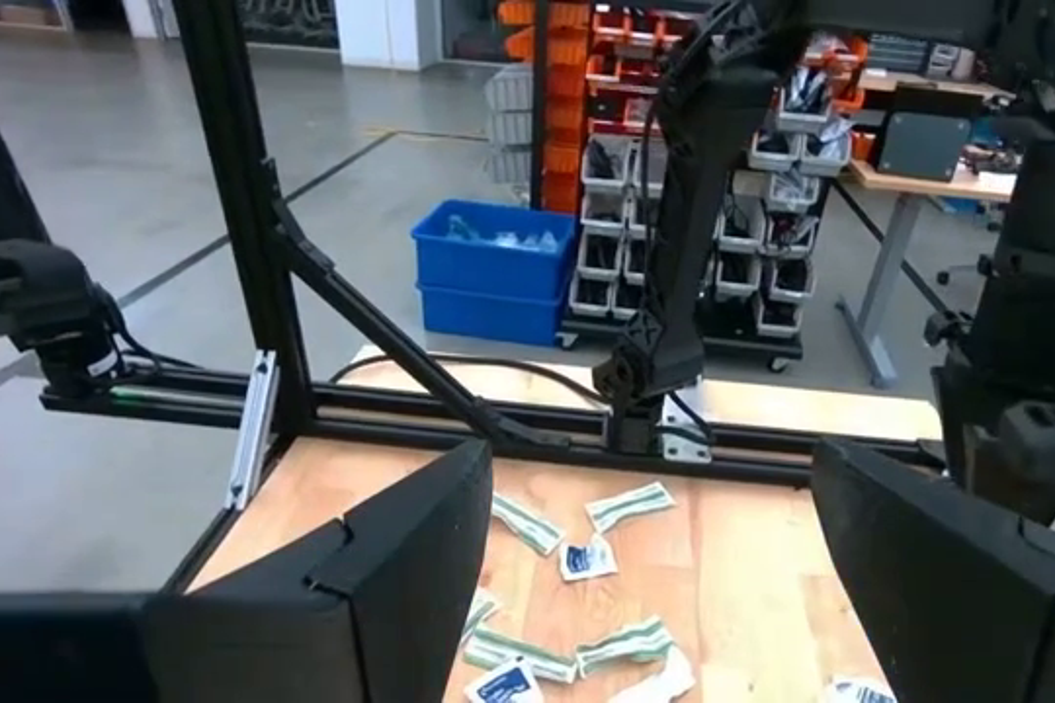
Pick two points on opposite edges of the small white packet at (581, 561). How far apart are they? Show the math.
Real span ~ 4.8 cm
Endpoints: (562, 568), (612, 551)
Apparent span = sqrt((612 - 562)**2 + (568 - 551)**2) = 53 px
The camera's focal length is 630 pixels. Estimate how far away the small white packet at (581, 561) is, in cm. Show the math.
Depth = focal length * real span / apparent span = 630 * 4.8 / 53 = 57.1 cm
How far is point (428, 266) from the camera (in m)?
2.363
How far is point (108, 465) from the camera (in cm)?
176.8
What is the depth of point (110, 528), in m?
1.585
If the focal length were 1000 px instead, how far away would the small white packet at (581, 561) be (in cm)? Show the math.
Depth = focal length * real span / apparent span = 1000 * 4.8 / 53 = 90.6 cm
